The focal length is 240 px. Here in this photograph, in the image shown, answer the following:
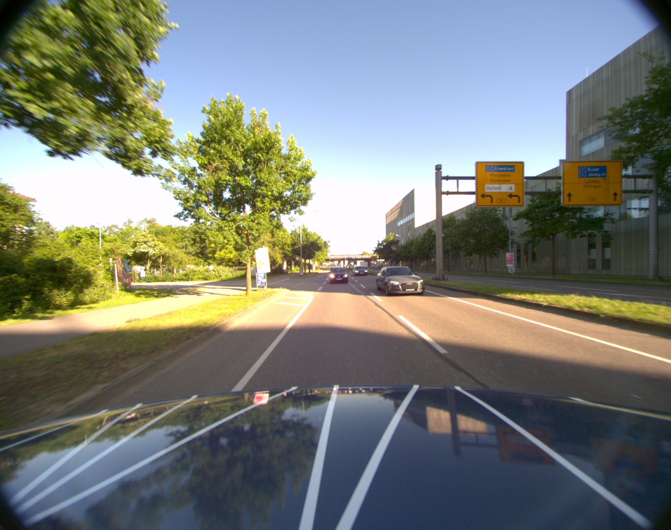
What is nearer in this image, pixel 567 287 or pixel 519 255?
pixel 567 287

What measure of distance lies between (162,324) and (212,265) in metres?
35.5

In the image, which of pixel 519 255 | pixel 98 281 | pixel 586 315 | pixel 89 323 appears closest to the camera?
pixel 586 315

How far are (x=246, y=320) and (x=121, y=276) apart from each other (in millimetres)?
16939

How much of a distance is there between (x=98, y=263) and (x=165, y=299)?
5229 millimetres

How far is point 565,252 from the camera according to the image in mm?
28634

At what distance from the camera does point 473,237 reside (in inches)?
1358

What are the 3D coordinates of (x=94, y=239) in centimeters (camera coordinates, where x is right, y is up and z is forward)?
(-3435, 404, 3344)

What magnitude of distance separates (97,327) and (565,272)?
4098cm

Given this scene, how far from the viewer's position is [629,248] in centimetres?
2247

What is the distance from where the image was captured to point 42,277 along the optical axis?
9.59m

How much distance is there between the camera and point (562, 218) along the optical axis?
21.8 metres

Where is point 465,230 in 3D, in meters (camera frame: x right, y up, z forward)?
(18.22, 5.28, 33.28)

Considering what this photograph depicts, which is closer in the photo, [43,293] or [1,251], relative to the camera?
[43,293]

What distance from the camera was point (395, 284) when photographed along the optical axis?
12.0 meters

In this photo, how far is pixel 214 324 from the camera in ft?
21.4

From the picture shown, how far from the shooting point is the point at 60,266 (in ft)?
33.2

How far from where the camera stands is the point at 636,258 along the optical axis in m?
21.9

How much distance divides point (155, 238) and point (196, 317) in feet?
107

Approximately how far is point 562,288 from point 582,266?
1851 centimetres

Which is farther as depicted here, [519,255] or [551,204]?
[519,255]

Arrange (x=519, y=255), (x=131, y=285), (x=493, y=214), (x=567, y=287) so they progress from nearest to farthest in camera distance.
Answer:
1. (x=567, y=287)
2. (x=131, y=285)
3. (x=493, y=214)
4. (x=519, y=255)

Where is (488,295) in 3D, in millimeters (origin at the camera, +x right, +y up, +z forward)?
(6314, -1145, 9834)
